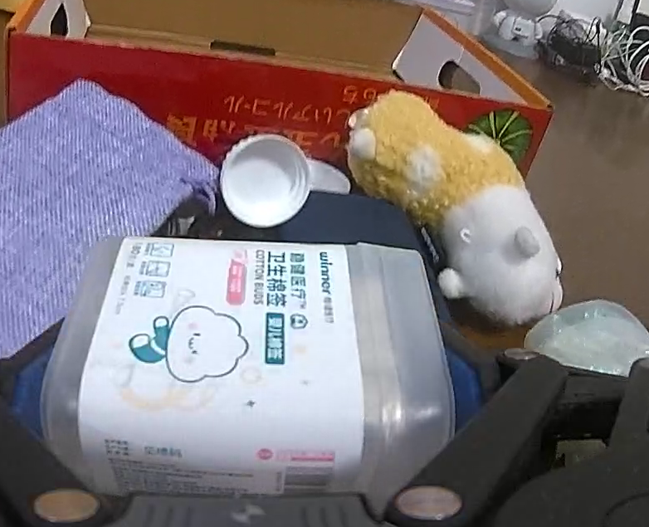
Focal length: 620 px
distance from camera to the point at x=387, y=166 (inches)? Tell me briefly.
Its depth is about 11.6 inches.
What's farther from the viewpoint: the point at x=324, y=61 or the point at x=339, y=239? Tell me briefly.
The point at x=324, y=61 is further away.
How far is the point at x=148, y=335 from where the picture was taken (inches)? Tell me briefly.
Approximately 4.3 inches.
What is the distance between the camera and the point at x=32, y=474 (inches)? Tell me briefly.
Somewhere near 2.6 inches.
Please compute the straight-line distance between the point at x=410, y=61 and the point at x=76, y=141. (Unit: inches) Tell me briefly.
Straight line: 14.4 inches.
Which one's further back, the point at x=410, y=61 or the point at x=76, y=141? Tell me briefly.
The point at x=410, y=61 is more distant.
